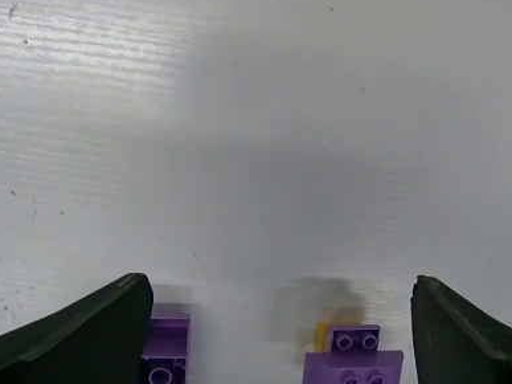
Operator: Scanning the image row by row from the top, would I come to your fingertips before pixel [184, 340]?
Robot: yes
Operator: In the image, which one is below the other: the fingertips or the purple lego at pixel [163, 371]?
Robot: the purple lego at pixel [163, 371]
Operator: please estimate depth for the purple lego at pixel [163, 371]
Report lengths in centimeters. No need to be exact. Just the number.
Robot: 31
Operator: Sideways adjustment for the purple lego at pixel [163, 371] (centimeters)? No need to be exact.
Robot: left by 7
